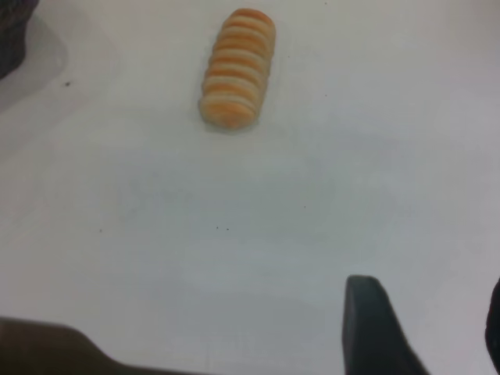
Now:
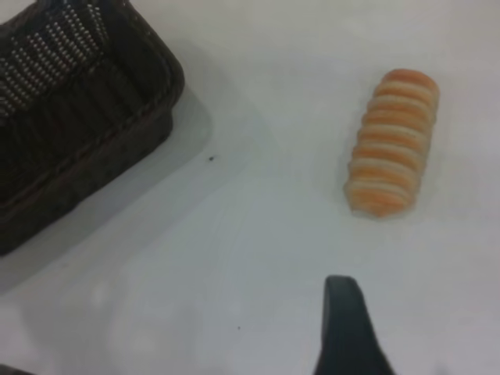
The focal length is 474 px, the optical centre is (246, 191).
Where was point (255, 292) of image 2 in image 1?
[117, 201]
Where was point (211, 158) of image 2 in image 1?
[67, 84]
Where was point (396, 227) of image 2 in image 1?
[244, 140]
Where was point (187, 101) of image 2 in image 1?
[40, 32]
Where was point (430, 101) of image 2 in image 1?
[269, 35]
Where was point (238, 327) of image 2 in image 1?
[101, 232]
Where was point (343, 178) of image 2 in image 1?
[198, 101]
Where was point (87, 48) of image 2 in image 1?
out of view
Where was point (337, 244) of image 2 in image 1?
[194, 155]
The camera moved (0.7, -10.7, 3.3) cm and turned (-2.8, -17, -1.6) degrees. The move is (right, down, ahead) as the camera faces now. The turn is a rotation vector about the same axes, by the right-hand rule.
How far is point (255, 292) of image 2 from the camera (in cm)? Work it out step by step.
In image 1: (117, 201)
Lens distortion: small
Without the rotation = (117, 201) rotated by (2.8, 17, 1.6) degrees = (261, 176)
Parallax in y = 176 − 292 = -116 px
Pixels from centre = 176 − 191 = -15 px
Depth = (focal length × move down − pixels from centre × move ahead) / parallax = (474 × (-10.7) − (-15) × 3.3) / (-116) = (-5071.8 − (-49.5)) / (-116) = -5022.3 / (-116) = 43.3 cm
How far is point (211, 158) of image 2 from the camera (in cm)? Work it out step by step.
In image 1: (67, 84)
Lens distortion: small
Without the rotation = (67, 84) rotated by (2.8, 17, 1.6) degrees = (217, 64)
Parallax in y = 64 − 158 = -94 px
Pixels from centre = 64 − 191 = -127 px
Depth = (focal length × move down − pixels from centre × move ahead) / parallax = (474 × (-10.7) − (-127) × 3.3) / (-94) = (-5071.8 − (-419.1)) / (-94) = -4652.7 / (-94) = 49.5 cm
